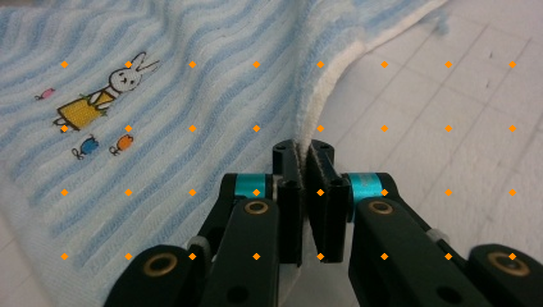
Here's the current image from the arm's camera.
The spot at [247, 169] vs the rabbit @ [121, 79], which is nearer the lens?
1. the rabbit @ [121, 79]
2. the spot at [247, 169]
2. the spot at [247, 169]
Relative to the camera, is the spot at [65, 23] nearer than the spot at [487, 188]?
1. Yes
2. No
2. No
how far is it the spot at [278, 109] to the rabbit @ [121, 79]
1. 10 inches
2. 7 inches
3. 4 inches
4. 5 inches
3. 4 inches
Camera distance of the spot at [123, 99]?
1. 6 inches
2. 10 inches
1. 6 inches
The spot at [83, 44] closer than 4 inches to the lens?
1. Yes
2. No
2. No
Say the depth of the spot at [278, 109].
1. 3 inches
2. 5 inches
2. 5 inches
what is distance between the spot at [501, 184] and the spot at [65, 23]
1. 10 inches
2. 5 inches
1. 10 inches
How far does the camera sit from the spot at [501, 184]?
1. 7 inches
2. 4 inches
2. 4 inches
